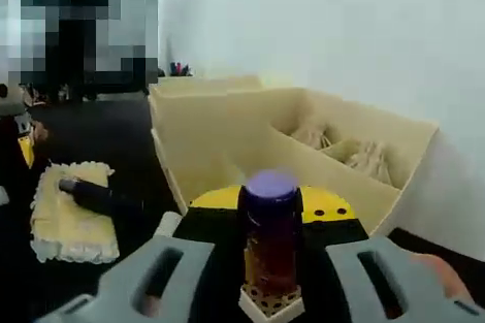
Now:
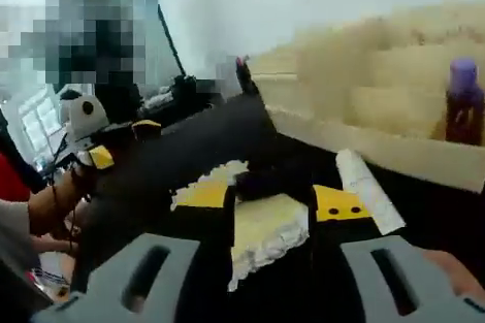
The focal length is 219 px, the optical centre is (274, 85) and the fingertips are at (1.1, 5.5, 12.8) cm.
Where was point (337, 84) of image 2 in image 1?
[212, 143]
